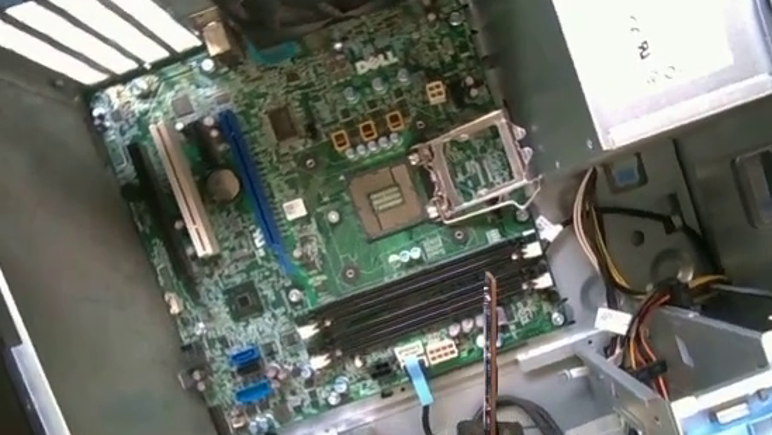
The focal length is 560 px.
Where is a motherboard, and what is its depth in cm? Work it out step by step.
Location: (319, 252)
Opposite edges: (156, 271), (519, 150)
Size in pixels = sqrt((519 - 156)^2 + (271 - 150)^2) = 383 px
Actual size ≈ 24.5 cm
Depth = focal length * actual size / size in pixels = 560 * 24.5 / 383 = 35.8 cm
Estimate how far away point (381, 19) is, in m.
0.35
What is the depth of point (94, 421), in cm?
26.4
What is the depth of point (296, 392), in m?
0.37
